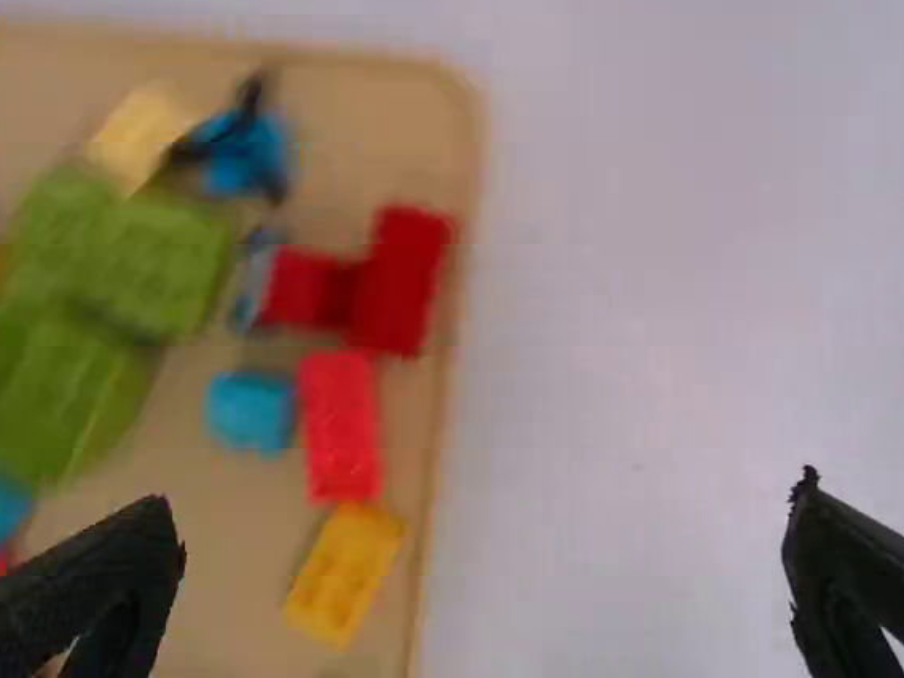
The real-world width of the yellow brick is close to 3.3 cm.
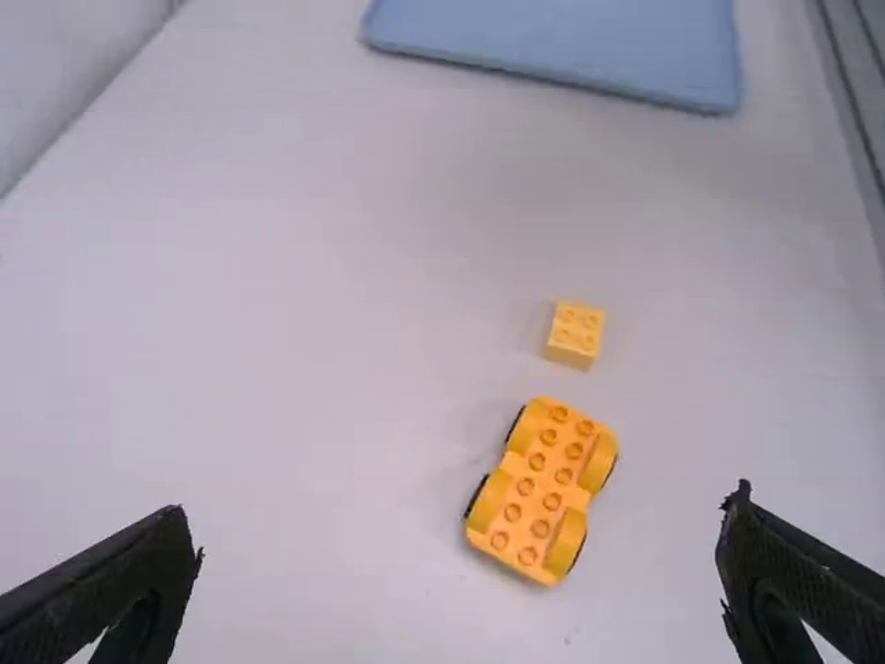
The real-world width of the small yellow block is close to 3.4 cm.
